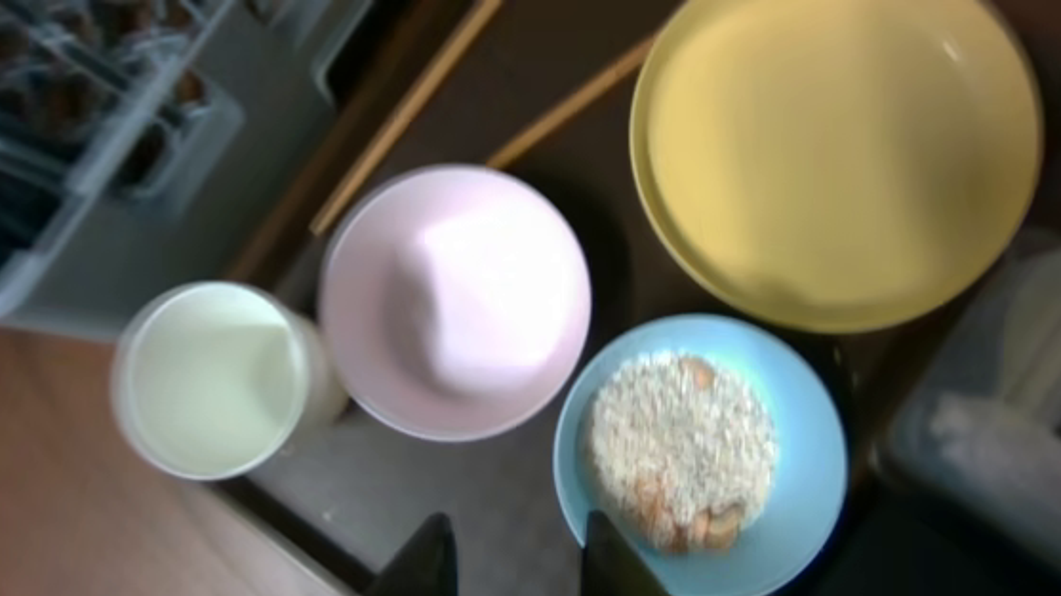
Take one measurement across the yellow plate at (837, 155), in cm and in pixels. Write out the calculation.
Physical size: about 18.9 cm
Opposite edges: (633, 167), (1039, 167)
Size in the image = 1039 - 633 = 406 px
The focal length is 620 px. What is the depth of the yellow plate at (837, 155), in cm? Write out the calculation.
Depth = focal length * physical size / size in the image = 620 * 18.9 / 406 = 28.9 cm
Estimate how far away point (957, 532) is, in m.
0.286
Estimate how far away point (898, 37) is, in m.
0.302
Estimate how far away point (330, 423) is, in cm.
32.1
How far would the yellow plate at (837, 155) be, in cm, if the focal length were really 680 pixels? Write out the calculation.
Depth = focal length * physical size / size in the image = 680 * 18.9 / 406 = 31.7 cm
